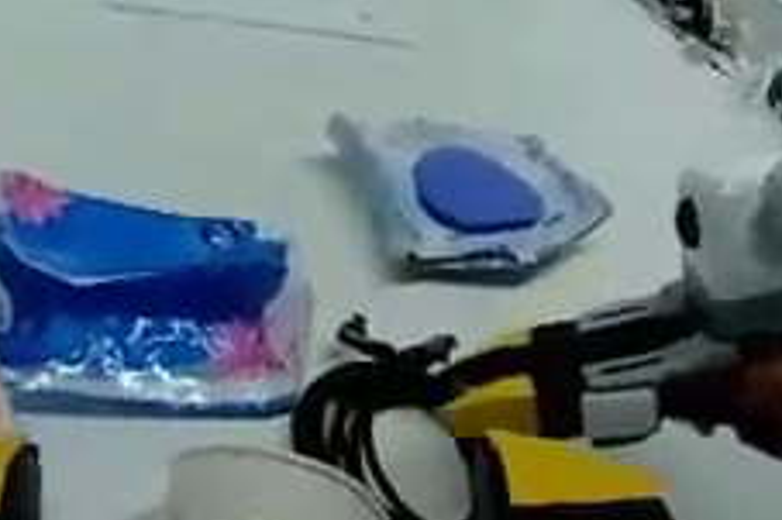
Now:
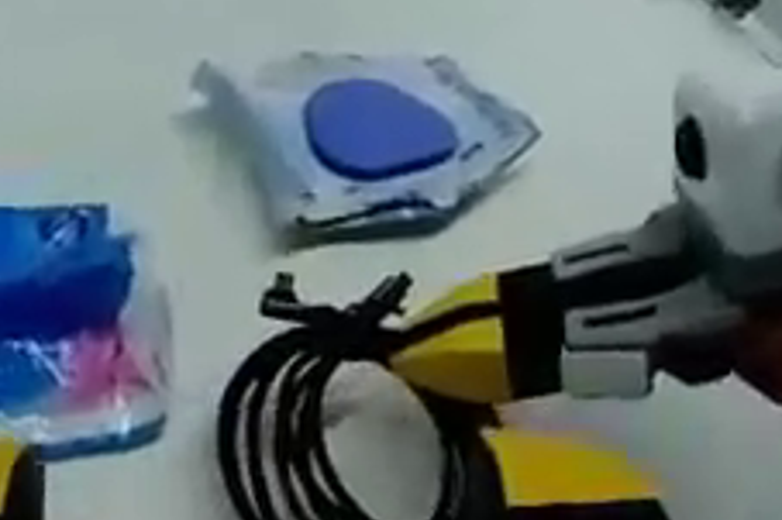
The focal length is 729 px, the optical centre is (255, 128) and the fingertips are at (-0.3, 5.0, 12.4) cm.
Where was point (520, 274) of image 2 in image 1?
[550, 328]
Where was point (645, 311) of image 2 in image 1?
[653, 360]
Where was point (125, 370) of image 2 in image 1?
[265, 355]
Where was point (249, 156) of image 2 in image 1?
[371, 199]
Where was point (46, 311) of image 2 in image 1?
[209, 296]
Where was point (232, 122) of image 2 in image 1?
[358, 170]
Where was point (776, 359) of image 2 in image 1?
[764, 400]
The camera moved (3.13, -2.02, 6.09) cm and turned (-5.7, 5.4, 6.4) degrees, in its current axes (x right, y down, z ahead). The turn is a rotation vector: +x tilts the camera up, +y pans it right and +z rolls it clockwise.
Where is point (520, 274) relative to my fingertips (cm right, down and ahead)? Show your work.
Same point in image 1: (550, 328)
Lens distortion: too large to triangulate
Depth by eye ≈ 27.0 cm
Right of the camera ≈ 10.5 cm
Down from the camera ≈ 5.8 cm
Offset = (right, down, depth) - fingertips = (10.5, 5.8, 27.0) - (-0.3, 5.0, 12.4) = (10.8, 0.8, 14.6) cm
Would the fingertips close on that exact spot? no
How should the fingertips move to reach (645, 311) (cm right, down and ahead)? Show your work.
Same point in image 1: (653, 360)
Lens distortion: too large to triangulate
Depth by eye ≈ 21.9 cm
Right of the camera ≈ 13.4 cm
Down from the camera ≈ 6.3 cm
Offset = (right, down, depth) - fingertips = (13.4, 6.3, 21.9) - (-0.3, 5.0, 12.4) = (13.7, 1.3, 9.5) cm
Would the fingertips close on that exact spot? no
